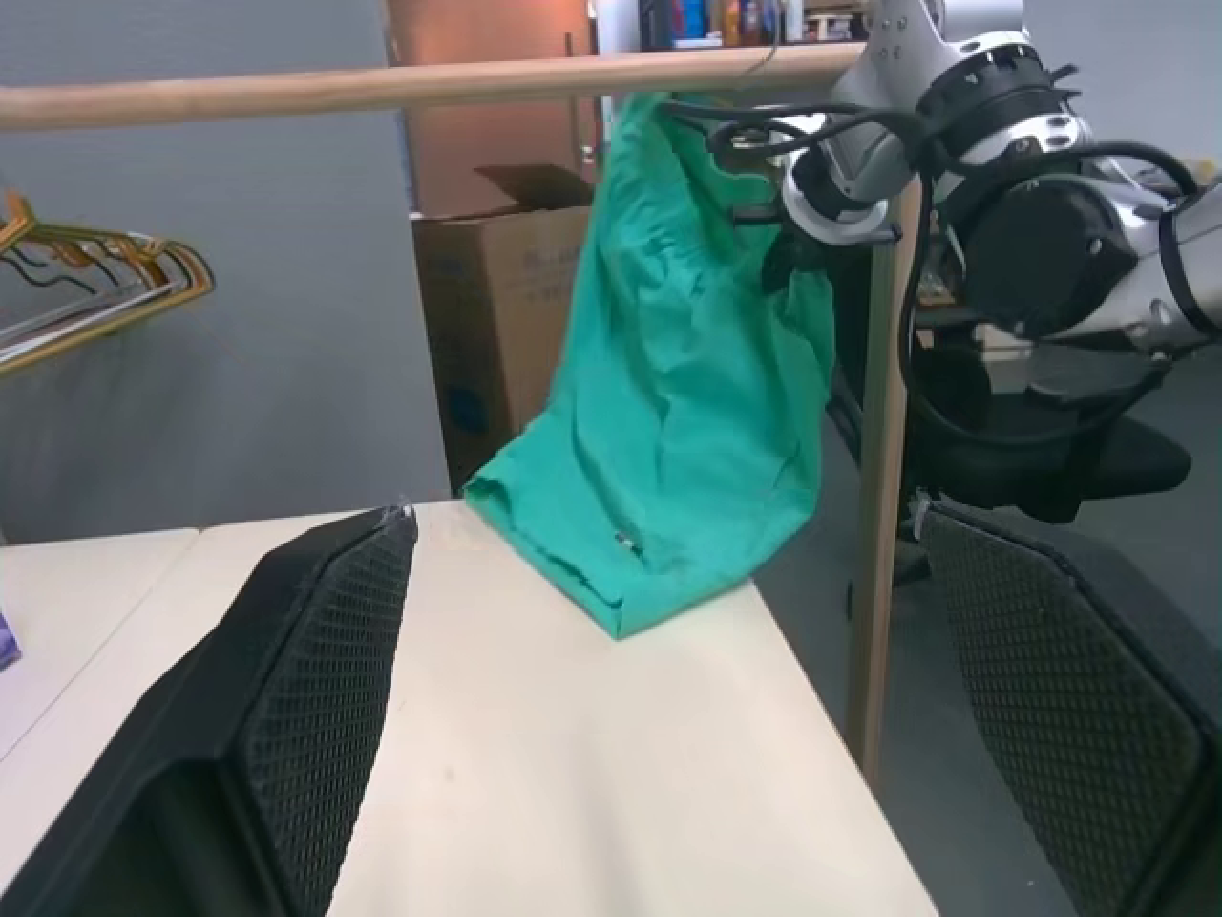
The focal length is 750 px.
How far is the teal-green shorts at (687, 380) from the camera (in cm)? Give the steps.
Physical size ≈ 27.3 cm
Edge pixels: (590, 615), (768, 186)
Apparent size = sqrt((768 - 590)^2 + (615 - 186)^2) = 464 px
Distance = focal length * physical size / apparent size = 750 * 27.3 / 464 = 44.1 cm
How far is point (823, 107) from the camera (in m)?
0.352
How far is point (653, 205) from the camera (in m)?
0.468
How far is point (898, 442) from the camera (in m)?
0.718
